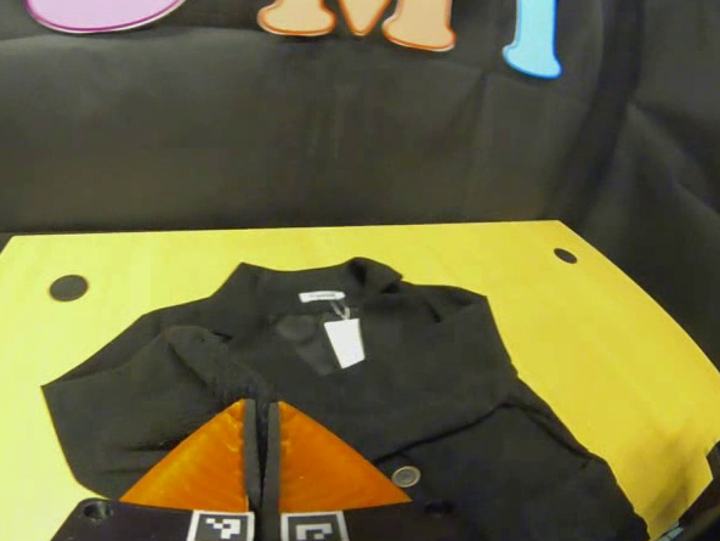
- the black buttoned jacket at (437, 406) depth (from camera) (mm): 320
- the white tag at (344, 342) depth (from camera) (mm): 386
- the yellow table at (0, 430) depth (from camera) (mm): 185
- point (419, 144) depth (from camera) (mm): 632
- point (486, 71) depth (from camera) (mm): 569
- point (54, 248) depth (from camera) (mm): 408
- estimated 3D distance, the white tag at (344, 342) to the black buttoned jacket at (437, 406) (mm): 122
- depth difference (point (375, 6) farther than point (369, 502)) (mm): 361
